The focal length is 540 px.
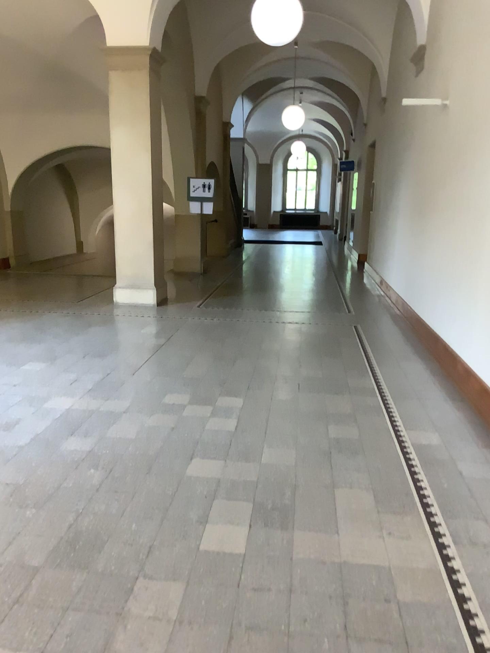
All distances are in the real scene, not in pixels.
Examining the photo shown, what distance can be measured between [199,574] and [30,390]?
2.52m

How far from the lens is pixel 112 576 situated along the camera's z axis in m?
2.14

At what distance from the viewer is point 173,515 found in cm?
257

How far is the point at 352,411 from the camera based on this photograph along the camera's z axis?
3.94 m

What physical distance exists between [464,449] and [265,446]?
1238 millimetres

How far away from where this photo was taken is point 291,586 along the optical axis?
212 cm

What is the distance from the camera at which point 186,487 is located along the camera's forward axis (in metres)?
2.82

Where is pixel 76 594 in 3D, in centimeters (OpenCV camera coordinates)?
(-63, 103, 204)

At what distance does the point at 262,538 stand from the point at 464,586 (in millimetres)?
836

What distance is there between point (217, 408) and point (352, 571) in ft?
6.07

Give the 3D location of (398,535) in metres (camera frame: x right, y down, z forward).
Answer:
(0.70, 0.98, 2.46)

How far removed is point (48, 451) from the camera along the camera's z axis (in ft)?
10.4

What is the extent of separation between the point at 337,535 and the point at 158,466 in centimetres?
107

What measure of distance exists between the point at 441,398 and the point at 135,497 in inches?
102

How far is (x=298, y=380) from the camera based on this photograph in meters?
4.57

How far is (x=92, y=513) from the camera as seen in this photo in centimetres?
257

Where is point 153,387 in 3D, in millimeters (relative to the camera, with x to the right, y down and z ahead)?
(-715, 539, 4270)

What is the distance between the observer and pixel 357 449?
332 centimetres
